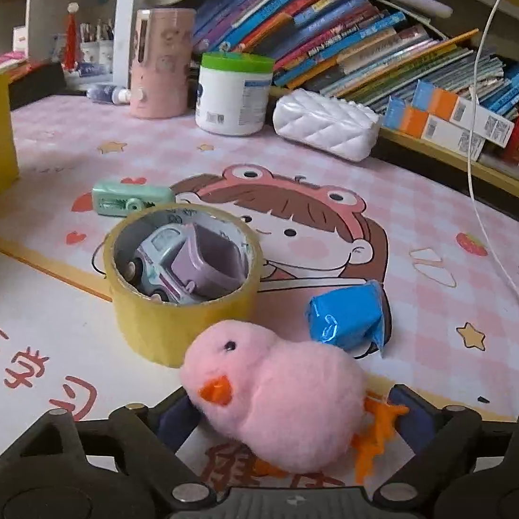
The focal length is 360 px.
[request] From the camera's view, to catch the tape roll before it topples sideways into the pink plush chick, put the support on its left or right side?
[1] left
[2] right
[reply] [2] right
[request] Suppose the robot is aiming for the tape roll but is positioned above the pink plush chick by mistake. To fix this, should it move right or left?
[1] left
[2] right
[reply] [1] left
